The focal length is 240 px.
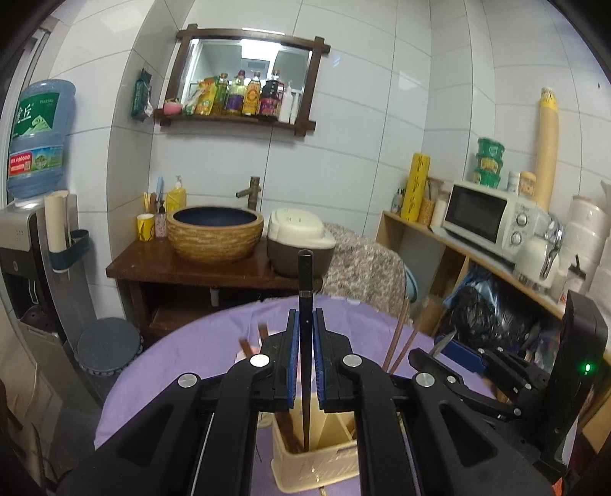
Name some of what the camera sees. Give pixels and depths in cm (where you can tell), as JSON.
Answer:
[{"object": "cream utensil holder", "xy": [317, 465]}, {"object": "big blue water bottle", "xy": [38, 137]}, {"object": "wall shelf", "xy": [236, 120], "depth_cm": 86.6}]

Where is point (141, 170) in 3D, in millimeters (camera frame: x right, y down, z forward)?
(-737, -383, 804)

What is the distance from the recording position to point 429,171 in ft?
3.79

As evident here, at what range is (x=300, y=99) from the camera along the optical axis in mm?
943

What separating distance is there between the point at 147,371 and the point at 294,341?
1.316 ft

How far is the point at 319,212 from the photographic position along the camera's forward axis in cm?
121.8

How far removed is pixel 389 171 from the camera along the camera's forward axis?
1.22m

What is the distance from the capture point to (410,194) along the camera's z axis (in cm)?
109.7

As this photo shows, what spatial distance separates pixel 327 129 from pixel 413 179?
504mm

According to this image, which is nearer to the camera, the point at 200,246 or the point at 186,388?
the point at 186,388

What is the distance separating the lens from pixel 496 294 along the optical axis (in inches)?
24.97

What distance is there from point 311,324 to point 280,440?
0.432 ft

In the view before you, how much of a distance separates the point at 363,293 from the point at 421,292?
0.57 metres

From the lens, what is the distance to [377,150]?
115.6cm

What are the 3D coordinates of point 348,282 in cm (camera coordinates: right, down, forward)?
(15.3, 9.5, 83.6)

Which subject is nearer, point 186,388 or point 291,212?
point 186,388

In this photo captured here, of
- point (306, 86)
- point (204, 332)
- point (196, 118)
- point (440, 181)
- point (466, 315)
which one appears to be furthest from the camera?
point (440, 181)

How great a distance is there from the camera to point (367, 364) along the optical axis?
0.247 feet
